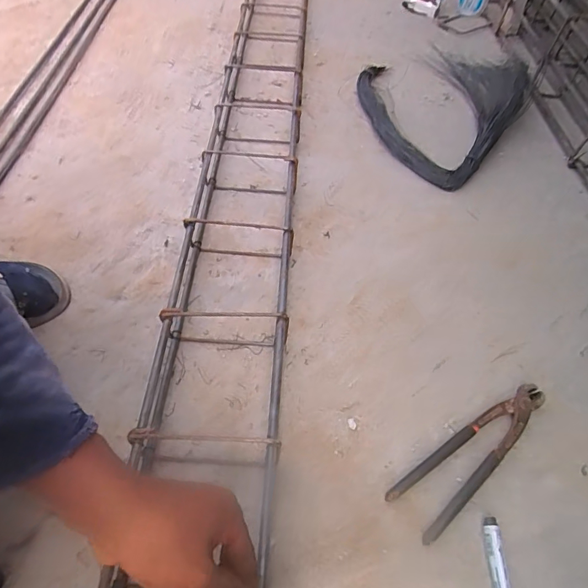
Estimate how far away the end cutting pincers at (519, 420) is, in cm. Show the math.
Endpoints: (390, 501), (526, 384)
Physical span ≈ 19.7 cm
Span in pixels = √((526 − 390)² + (501 − 384)²) = 179 px
Focal length ≈ 440 px
Distance = focal length × physical span / span in pixels = 440 × 19.7 / 179 = 48.4 cm
